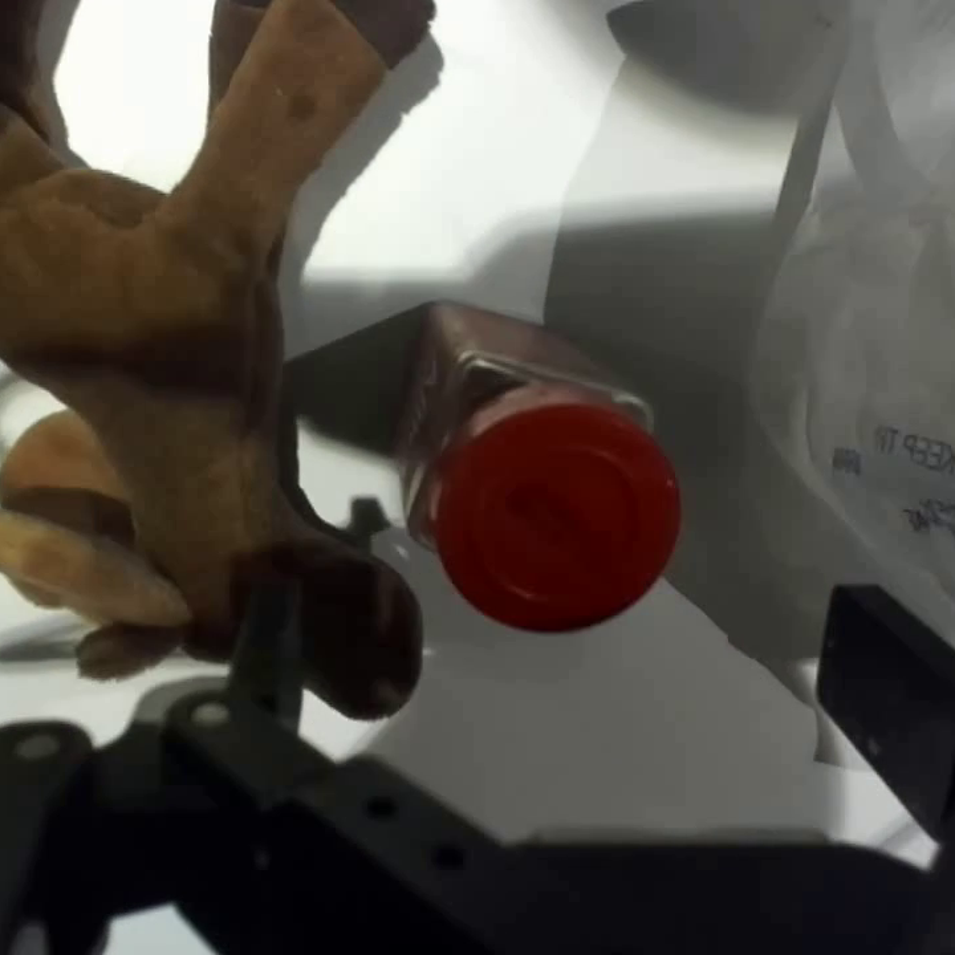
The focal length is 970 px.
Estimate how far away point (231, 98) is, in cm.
20.1
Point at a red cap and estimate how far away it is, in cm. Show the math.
Location: (557, 506)
Endpoints: (437, 517), (679, 517)
Size in pixels = 679 - 437 = 242 px
Real size ~ 4.2 cm
Depth = focal length * real size / size in pixels = 970 * 4.2 / 242 = 16.8 cm
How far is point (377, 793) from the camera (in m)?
0.093
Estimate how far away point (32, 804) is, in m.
0.098
